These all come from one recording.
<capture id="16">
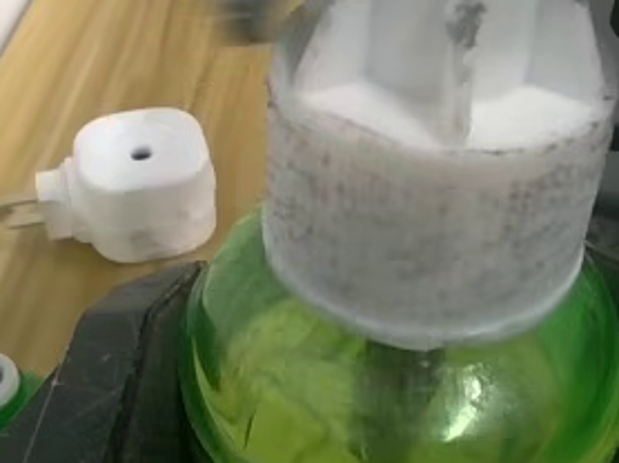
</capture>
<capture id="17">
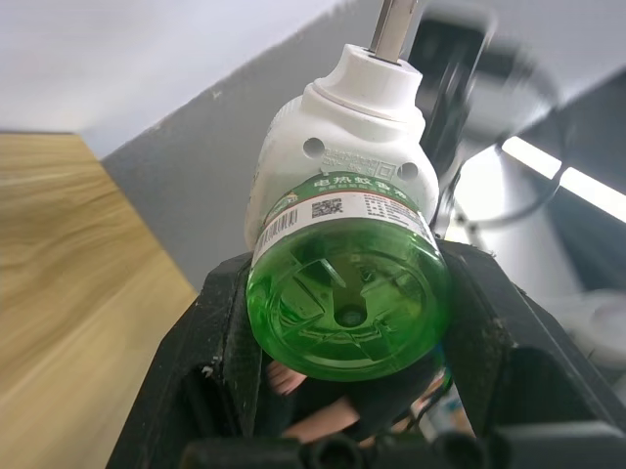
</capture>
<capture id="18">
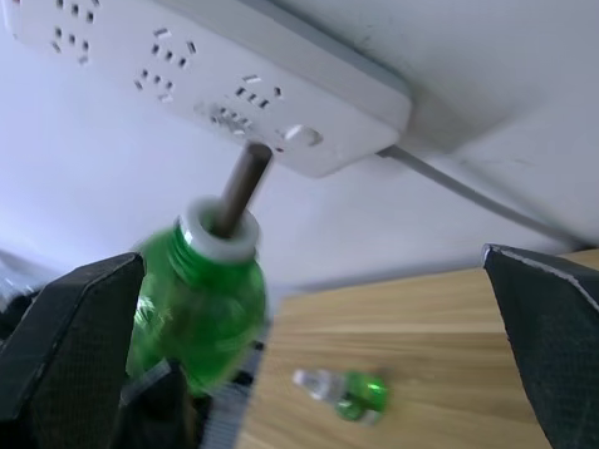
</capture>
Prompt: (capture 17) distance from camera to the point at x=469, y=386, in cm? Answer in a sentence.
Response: That's 7.2 centimetres.

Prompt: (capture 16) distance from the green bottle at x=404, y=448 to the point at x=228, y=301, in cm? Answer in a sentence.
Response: It comes to 1.9 centimetres.

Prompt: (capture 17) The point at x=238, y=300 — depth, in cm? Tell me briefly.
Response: About 7.5 centimetres from the camera.

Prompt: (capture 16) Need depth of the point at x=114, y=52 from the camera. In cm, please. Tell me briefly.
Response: Approximately 46.3 centimetres.

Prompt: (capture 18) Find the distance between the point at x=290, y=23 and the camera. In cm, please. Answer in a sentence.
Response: The camera is 20.1 centimetres from the point at x=290, y=23.

